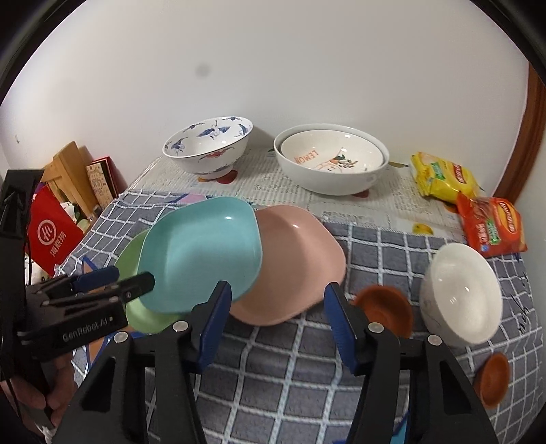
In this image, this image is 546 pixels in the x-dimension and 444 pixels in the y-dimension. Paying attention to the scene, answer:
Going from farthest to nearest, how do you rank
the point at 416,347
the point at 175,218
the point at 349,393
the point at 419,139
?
the point at 419,139, the point at 175,218, the point at 349,393, the point at 416,347

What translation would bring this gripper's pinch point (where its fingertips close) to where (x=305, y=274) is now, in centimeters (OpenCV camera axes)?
(3.1, 1.1, 10.6)

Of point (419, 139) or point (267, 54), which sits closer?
point (267, 54)

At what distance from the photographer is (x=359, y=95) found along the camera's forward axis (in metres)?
0.329

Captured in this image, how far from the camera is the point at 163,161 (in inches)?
18.22

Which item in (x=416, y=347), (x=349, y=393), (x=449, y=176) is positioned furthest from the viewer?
(x=449, y=176)

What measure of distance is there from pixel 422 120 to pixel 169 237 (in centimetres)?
51.5

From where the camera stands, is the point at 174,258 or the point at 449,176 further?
the point at 449,176

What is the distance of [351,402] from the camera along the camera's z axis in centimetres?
14.1

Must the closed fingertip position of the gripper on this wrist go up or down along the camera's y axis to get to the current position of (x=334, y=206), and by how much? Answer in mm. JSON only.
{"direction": "up", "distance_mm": 75}

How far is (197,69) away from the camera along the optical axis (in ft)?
1.102

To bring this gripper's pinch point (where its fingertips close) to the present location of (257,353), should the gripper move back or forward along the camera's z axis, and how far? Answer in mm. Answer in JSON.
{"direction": "forward", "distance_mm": 43}

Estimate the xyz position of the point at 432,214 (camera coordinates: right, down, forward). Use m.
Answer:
(0.271, -0.031, 0.295)

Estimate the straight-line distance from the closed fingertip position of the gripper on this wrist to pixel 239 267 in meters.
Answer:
0.083

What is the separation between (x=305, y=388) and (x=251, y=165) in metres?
0.388

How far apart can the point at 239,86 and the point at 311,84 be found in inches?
5.90

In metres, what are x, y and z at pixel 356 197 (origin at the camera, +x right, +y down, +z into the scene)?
(0.132, -0.057, 0.329)

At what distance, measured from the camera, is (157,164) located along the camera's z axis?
1.499 ft

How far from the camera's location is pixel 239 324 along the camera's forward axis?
0.200 meters

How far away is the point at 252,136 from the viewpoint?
0.445 metres

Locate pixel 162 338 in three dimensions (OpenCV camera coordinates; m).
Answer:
(-0.043, 0.040, 0.063)

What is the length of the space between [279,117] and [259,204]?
0.219 meters

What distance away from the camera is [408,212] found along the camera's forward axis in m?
0.300

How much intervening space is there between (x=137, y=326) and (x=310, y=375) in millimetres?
190

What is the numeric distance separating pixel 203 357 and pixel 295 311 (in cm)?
13.8

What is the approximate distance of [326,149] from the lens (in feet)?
1.293

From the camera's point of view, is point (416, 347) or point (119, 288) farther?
point (119, 288)
